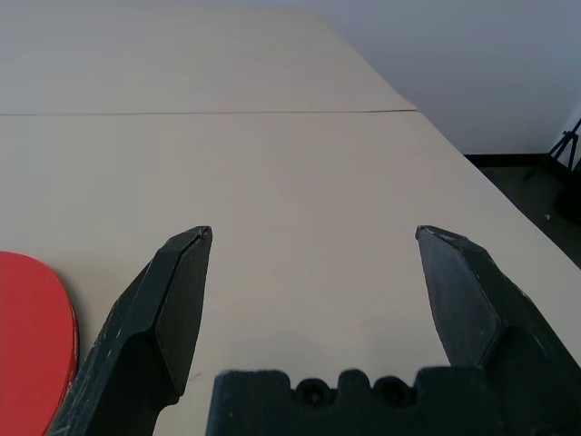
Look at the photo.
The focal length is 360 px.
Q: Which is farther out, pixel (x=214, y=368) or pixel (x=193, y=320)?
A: pixel (x=214, y=368)
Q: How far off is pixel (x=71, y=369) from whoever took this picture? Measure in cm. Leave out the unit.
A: 16.3
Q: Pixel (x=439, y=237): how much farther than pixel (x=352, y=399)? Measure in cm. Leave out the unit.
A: 4.9
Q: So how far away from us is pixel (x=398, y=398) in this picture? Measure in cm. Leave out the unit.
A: 6.3
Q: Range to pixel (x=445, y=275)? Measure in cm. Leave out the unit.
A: 10.4
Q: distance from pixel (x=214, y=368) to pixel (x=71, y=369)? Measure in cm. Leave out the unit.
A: 6.5
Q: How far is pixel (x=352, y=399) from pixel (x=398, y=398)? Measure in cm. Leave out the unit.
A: 0.9
